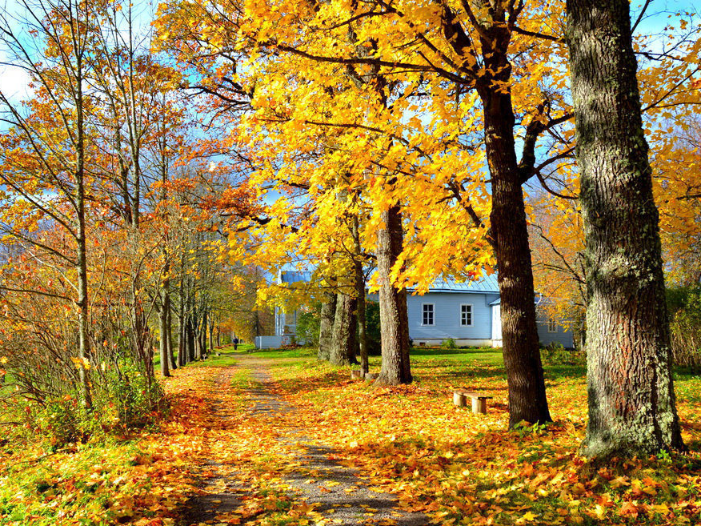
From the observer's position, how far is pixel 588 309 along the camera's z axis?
4916 millimetres

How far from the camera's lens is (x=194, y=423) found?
8.95 m

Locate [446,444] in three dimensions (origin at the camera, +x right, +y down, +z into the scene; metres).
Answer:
(1.30, 2.46, 6.70)

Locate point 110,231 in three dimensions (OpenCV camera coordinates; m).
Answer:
(-5.54, -0.72, 11.46)

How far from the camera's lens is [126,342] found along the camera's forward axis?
27.6 feet

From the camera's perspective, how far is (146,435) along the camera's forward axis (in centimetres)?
740

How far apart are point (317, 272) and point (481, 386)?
274 inches

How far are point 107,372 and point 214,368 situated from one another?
15966 mm

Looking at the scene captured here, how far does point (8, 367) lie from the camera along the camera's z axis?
287 inches

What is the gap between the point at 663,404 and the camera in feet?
14.8

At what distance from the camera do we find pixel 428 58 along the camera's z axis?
291 inches

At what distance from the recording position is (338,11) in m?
7.26

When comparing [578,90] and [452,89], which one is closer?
[578,90]

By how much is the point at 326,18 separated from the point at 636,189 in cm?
630

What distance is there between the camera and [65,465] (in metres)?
5.85

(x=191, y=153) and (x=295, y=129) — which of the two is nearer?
(x=295, y=129)

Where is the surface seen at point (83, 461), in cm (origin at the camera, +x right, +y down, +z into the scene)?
(-321, 238, 594)

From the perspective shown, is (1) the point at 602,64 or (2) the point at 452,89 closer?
(1) the point at 602,64

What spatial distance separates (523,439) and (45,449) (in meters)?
6.41

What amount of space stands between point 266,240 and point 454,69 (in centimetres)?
914

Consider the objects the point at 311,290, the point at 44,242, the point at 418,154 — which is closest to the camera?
the point at 418,154

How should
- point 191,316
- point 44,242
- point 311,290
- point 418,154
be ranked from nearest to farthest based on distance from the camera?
point 418,154 < point 44,242 < point 311,290 < point 191,316

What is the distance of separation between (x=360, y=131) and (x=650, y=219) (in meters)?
5.02
